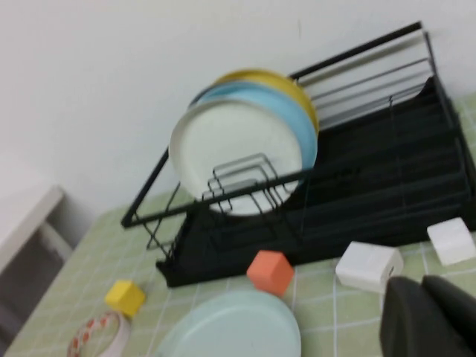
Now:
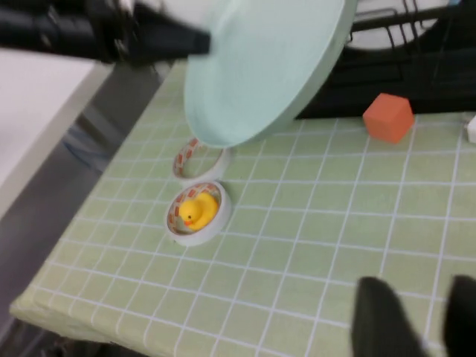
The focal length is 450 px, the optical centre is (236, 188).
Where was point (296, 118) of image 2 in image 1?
[190, 283]
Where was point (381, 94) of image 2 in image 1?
[260, 251]
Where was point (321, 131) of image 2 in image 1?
[215, 292]
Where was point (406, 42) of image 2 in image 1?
[274, 207]
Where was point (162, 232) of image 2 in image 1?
out of view
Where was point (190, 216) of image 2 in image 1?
out of view
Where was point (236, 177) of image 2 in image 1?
[134, 354]
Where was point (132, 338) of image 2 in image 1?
out of view
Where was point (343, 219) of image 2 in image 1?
out of view
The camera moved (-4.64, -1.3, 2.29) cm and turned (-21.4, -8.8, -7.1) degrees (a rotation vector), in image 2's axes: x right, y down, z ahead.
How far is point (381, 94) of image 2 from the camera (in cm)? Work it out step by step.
Match in image 1: (260, 251)
Lens distortion: small
Without the rotation = (260, 251) rotated by (21.4, 8.8, 7.1) degrees = (335, 87)
Parallax in x = 335 - 381 = -46 px
Pixels from centre = 335 - 236 = 99 px
Depth = (focal length * move right - pixels from centre * move ahead) / parallax = (450 * (-4.64) - 99 * 2.29) / (-46) = (-2088 - 226.71) / (-46) = -2314.71 / (-46) = 50.3 cm
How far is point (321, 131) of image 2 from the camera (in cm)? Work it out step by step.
Match in image 1: (215, 292)
Lens distortion: small
Without the rotation = (215, 292) rotated by (21.4, 8.8, 7.1) degrees = (283, 123)
Parallax in x = 283 - 321 = -38 px
Pixels from centre = 283 - 236 = 47 px
Depth = (focal length * move right - pixels from centre * move ahead) / parallax = (450 * (-4.64) - 47 * 2.29) / (-38) = (-2088 - 107.63) / (-38) = -2195.63 / (-38) = 57.8 cm
